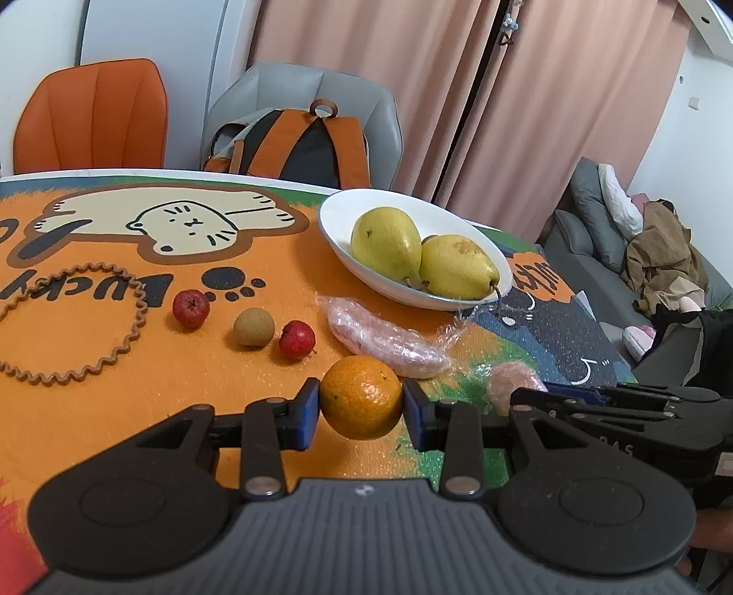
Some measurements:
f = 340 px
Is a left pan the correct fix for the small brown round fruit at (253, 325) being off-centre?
yes
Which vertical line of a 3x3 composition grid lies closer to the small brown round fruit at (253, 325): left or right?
left
